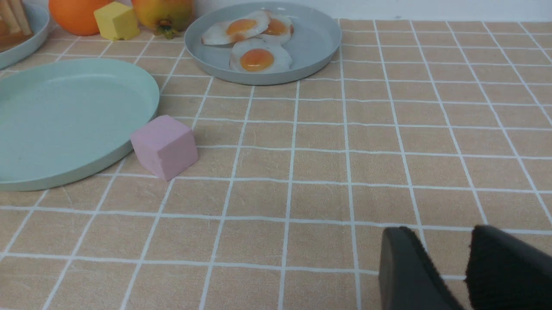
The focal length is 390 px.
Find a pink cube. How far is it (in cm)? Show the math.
Pixel: (164, 141)
Opposite edges: (150, 122), (182, 171)
Apparent size = √((182 − 150)² + (171 − 122)²) = 59 px
Actual size ≈ 4.7 cm
Depth = focal length × actual size / apparent size = 390 × 4.7 / 59 = 31.1 cm
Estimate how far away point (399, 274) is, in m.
0.09
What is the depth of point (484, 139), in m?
0.35
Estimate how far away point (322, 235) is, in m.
0.28
